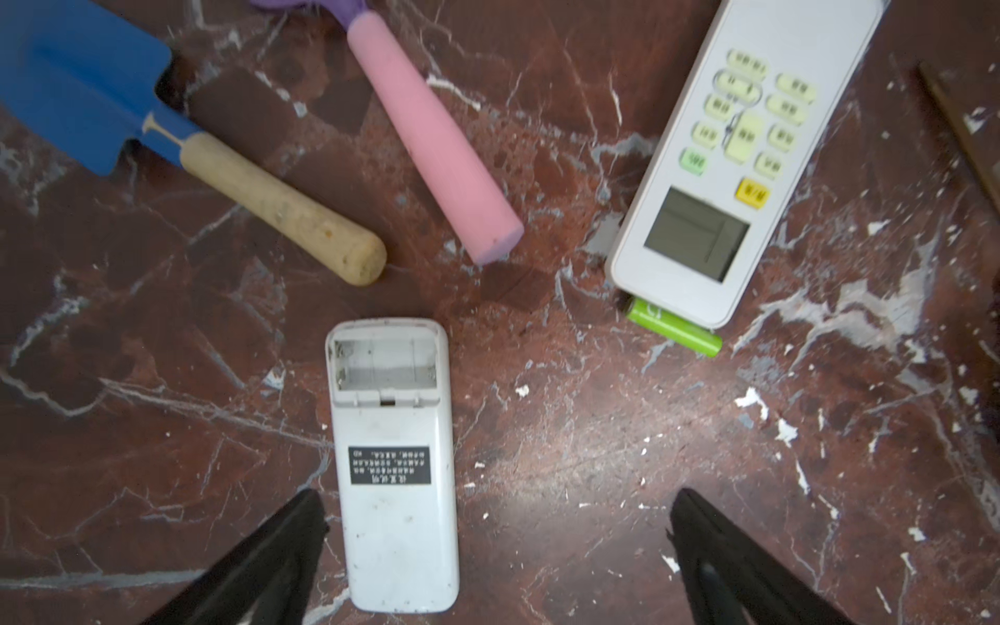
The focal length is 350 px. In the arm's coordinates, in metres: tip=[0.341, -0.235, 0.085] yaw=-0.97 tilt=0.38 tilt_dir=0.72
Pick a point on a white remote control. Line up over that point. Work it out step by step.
White remote control: pixel (783, 50)
Spot straight below the gripper: (502, 407)
Error right in the picture ≈ 0.110 m
Error up in the picture ≈ 0.143 m
Picture right, in the arm's axes = (cos(yaw), sin(yaw)) = (cos(-0.97), sin(-0.97)) = (0.565, -0.825)
Picture up, in the arm's axes = (-sin(yaw), cos(yaw)) = (0.825, 0.565)
Move = error right · picture right + error up · picture up = 0.110 · (0.565, -0.825) + 0.143 · (0.825, 0.565) = (0.180, -0.010) m
Target = tip + move = (0.341, -0.235) + (0.180, -0.010) = (0.521, -0.245) m
Length of the move = √(0.180² + (-0.010)²) = 0.180 m
Already lined up (within 0.02 m)? 0.180 ≥ 0.02, so no
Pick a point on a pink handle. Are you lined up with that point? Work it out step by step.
Pink handle: pixel (484, 220)
Spot straight below the gripper: (502, 407)
Error right in the picture ≈ -0.006 m
Error up in the picture ≈ 0.081 m
Picture right, in the arm's axes = (cos(yaw), sin(yaw)) = (cos(-0.97), sin(-0.97)) = (0.565, -0.825)
Picture up, in the arm's axes = (-sin(yaw), cos(yaw)) = (0.825, 0.565)
Move = error right · picture right + error up · picture up = -0.006 · (0.565, -0.825) + 0.081 · (0.825, 0.565) = (0.063, 0.051) m
Target = tip + move = (0.341, -0.235) + (0.063, 0.051) = (0.404, -0.184) m
Length of the move = √(0.063² + 0.051²) = 0.081 m
Lined up (within 0.02 m)? 0.081 ≥ 0.02, so no
